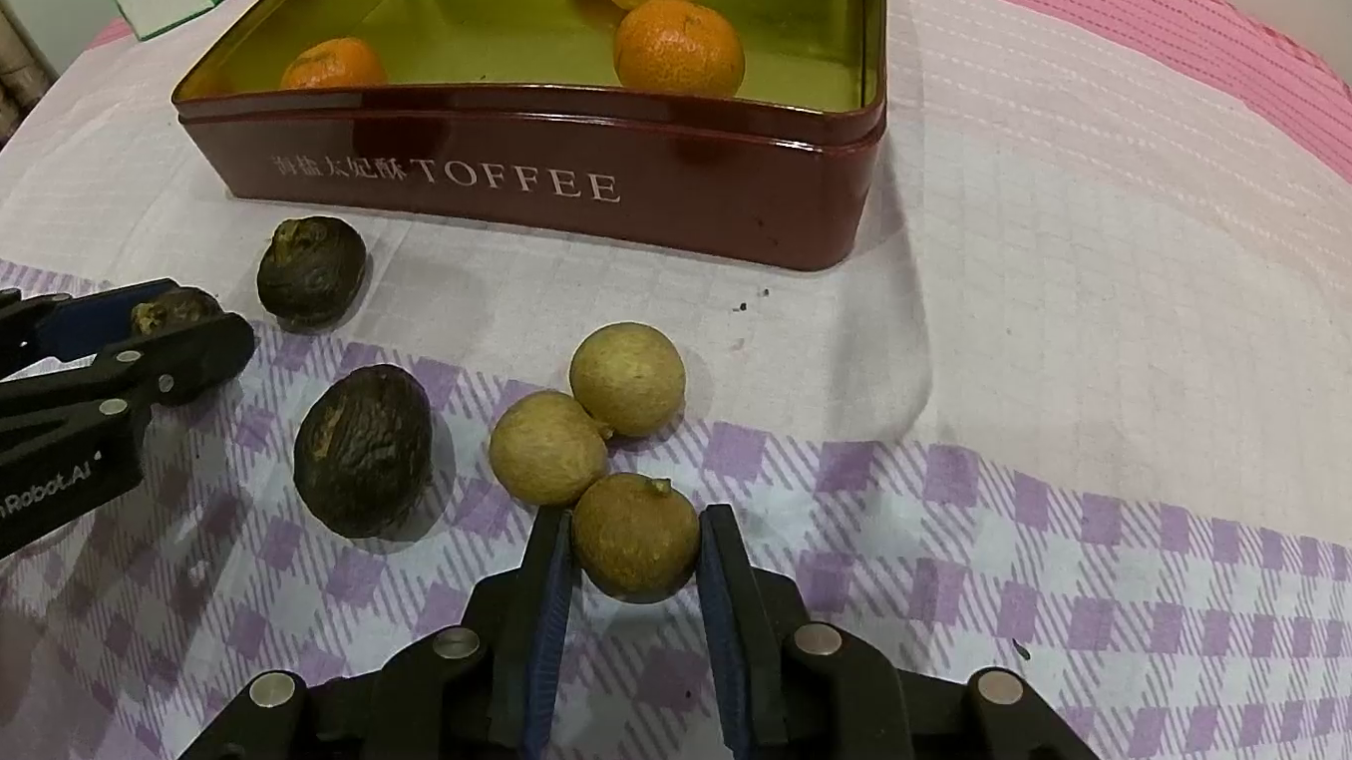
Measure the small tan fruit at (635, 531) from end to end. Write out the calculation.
True size ≈ 2.5 cm
Endpoints: (635, 473), (635, 603)
Size in the image = 603 − 473 = 130 px
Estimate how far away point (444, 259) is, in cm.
16.9
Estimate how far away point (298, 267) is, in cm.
15.1
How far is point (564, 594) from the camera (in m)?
0.109
